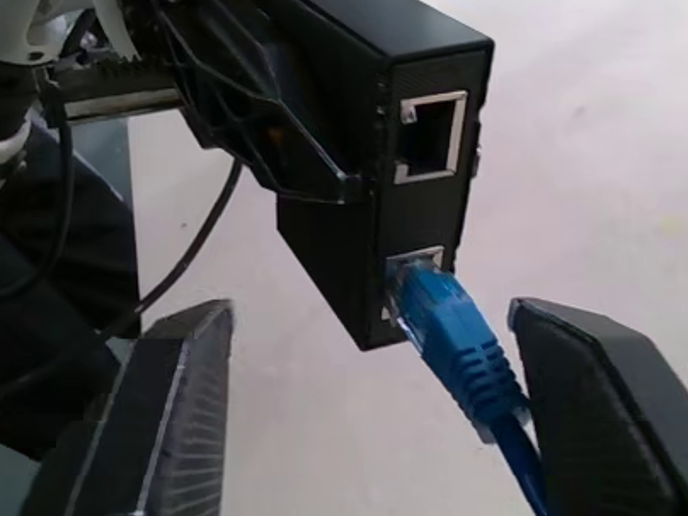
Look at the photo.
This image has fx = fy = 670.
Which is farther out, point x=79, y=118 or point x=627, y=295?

Point x=627, y=295

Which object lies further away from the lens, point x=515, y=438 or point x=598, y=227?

Point x=598, y=227

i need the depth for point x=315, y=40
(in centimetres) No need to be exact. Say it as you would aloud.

Twelve centimetres

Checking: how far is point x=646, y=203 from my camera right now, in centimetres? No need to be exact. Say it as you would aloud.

Twenty-seven centimetres

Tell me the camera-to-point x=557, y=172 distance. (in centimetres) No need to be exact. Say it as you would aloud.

Thirty centimetres

